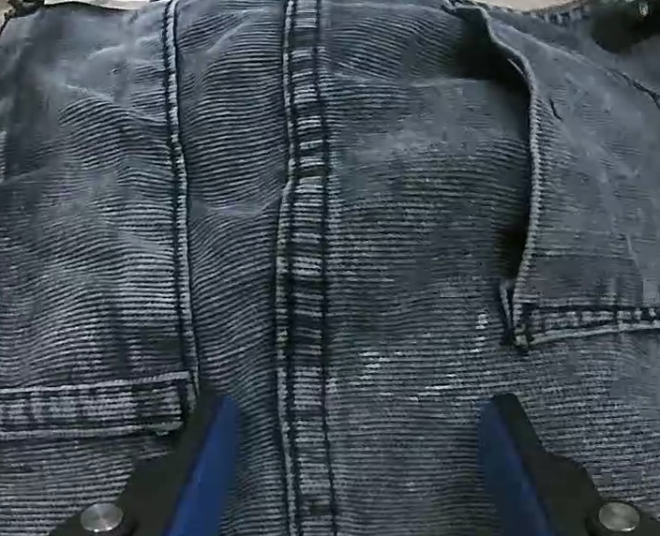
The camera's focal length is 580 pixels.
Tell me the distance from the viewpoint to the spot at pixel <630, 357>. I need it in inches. ~4.9 in
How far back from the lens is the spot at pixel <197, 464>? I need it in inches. ~3.5 in
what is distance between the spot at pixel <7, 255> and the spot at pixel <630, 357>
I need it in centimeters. ~15.7 cm
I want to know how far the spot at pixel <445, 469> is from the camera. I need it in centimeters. ~11.3 cm
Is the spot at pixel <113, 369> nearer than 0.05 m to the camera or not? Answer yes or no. No
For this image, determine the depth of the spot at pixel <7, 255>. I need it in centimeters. ~13.1 cm
